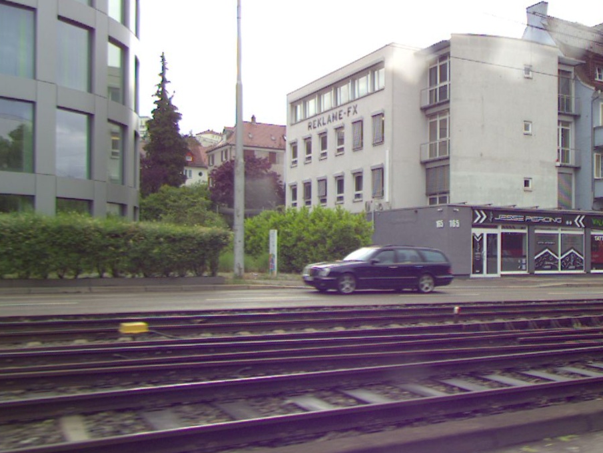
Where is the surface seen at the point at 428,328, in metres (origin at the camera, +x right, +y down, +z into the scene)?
(2.19, 1.67, 11.04)

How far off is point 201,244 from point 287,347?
12.7 metres

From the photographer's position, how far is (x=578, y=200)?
39.3m

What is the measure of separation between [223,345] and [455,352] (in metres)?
3.04

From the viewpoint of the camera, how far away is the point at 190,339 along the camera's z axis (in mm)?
9280

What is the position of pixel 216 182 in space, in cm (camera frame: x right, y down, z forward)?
(-978, -494, 7839)

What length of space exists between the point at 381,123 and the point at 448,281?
62.5 ft

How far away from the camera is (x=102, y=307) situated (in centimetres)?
1290

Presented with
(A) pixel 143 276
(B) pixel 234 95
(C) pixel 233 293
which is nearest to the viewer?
(C) pixel 233 293

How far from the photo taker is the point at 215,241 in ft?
67.9

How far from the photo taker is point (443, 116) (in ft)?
121

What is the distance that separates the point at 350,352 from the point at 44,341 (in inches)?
176

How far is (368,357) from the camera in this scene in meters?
7.85

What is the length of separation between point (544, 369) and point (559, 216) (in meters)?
27.7

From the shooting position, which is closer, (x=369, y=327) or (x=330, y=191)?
(x=369, y=327)

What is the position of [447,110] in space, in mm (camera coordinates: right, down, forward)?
(8122, -6177, 35885)

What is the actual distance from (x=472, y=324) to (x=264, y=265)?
57.0ft

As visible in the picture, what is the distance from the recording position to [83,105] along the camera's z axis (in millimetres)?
28347

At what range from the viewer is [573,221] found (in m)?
33.7

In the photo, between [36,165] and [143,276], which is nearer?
[143,276]

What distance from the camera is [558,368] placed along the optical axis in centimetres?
771

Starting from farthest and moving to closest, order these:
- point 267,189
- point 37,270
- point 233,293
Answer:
point 267,189, point 37,270, point 233,293

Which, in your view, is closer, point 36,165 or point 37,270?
point 37,270
